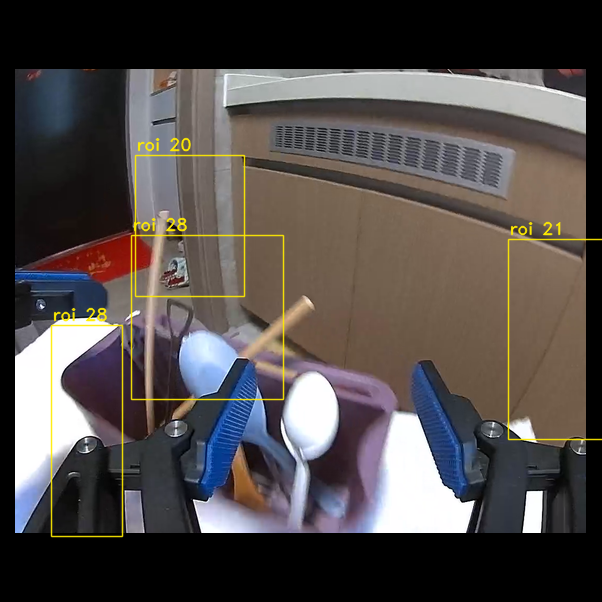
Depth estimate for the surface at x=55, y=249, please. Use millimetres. 1771
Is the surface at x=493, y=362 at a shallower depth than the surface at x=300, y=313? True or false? False
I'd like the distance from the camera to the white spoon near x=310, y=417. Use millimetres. 149
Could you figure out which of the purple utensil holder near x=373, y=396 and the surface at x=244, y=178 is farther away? surface at x=244, y=178
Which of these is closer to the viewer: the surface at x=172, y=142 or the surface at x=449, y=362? surface at x=449, y=362
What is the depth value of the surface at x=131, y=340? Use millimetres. 205
